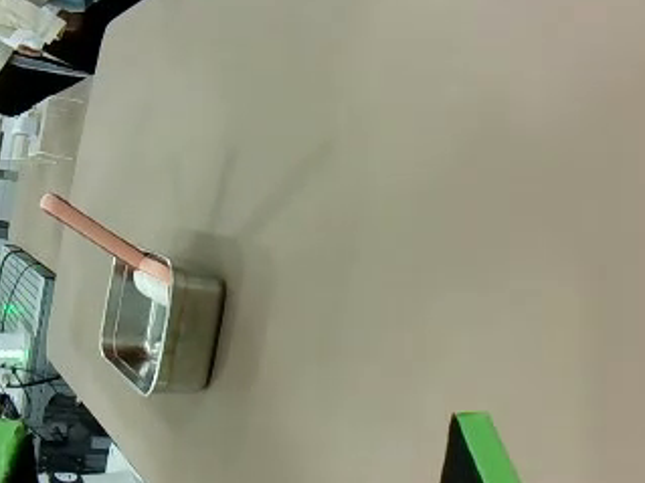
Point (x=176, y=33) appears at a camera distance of 876 millimetres.
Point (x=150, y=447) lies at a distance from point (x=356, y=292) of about 372 millimetres.
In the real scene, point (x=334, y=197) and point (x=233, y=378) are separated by 187 millimetres, point to point.
